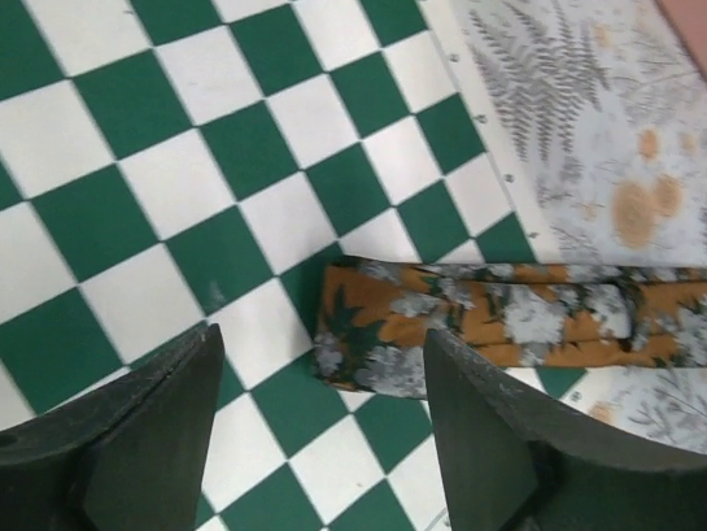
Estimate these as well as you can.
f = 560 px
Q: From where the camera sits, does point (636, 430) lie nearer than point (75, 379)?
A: no
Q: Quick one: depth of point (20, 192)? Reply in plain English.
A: Its depth is about 8.1 in.
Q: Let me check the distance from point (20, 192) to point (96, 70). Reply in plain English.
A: approx 2.3 in
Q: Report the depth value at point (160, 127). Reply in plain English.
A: It's roughly 9.2 in from the lens.
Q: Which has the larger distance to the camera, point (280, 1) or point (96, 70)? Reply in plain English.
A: That's point (280, 1).
